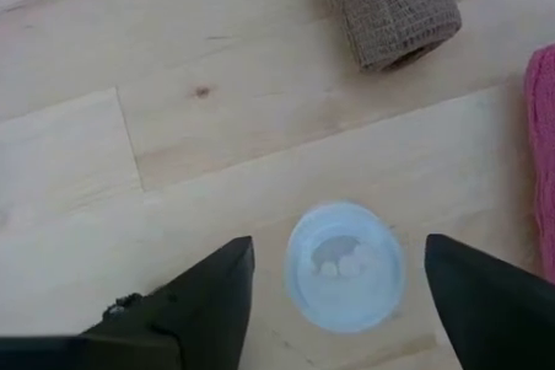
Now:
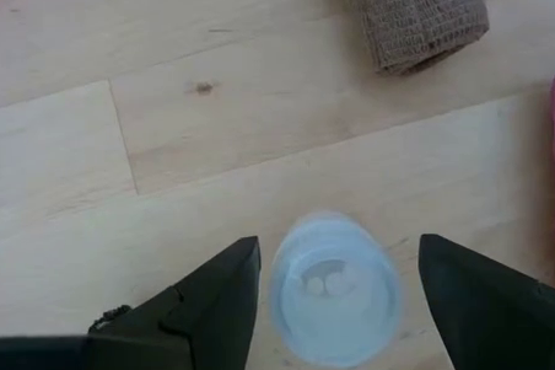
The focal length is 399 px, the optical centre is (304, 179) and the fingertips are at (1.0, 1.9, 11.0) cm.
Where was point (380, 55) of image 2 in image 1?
[360, 55]
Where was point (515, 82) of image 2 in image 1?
[493, 75]
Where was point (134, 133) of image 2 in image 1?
[139, 136]
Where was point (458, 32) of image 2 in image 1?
[429, 31]
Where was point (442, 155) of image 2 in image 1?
[427, 145]
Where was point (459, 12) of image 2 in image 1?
[430, 12]
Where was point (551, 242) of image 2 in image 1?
[531, 224]
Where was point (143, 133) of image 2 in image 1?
[147, 136]
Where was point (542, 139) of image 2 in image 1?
[520, 127]
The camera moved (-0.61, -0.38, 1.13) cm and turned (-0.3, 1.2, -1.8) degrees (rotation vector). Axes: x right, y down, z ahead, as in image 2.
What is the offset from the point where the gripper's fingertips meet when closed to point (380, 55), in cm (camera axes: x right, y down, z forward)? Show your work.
Same point in image 1: (360, 55)
Lens distortion: small
Without the rotation = (360, 55) rotated by (0.3, -1.2, 1.8) degrees = (355, 55)
Shift in x = 355 − 380 = -25 px
Pixels from centre = 355 − 304 = 51 px
Depth = (focal length × move right − pixels from centre × move ahead) ÷ shift = (399 × (-0.61) − 51 × 1.13) ÷ (-25) = (-243.39 − 57.63) ÷ (-25) = -301.02 ÷ (-25) = 12.0 cm
Right of the camera = (x − centre x) × depth ÷ focal length = (380 − 304) × 12.0 ÷ 399 = 2.3 cm
Down from the camera = (y − centre y) × depth ÷ focal length = (55 − 179) × 12.0 ÷ 399 = -3.7 cm
From the fingertips = (right, down, depth) − fingertips = (2.3, -3.7, 12.0) − (1.0, 1.9, 11.0) = (1.3, -5.6, 1.0) cm
Between the fingers? no
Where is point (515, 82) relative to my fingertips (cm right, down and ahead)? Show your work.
Same point in image 1: (493, 75)
Lens distortion: small
Without the rotation = (493, 75) rotated by (0.3, -1.2, 1.8) degrees = (486, 80)
Shift in x = 486 − 515 = -29 px
Pixels from centre = 486 − 304 = 182 px
Depth = (focal length × move right − pixels from centre × move ahead) ÷ shift = (399 × (-0.61) − 182 × 1.13) ÷ (-29) = (-243.39 − 205.66) ÷ (-29) = -449.05 ÷ (-29) = 15.5 cm
Right of the camera = (x − centre x) × depth ÷ focal length = (515 − 304) × 15.5 ÷ 399 = 8.2 cm
Down from the camera = (y − centre y) × depth ÷ focal length = (82 − 179) × 15.5 ÷ 399 = -3.8 cm
From the fingertips = (right, down, depth) − fingertips = (8.2, -3.8, 15.5) − (1.0, 1.9, 11.0) = (7.2, -5.7, 4.5) cm
Between the fingers? no
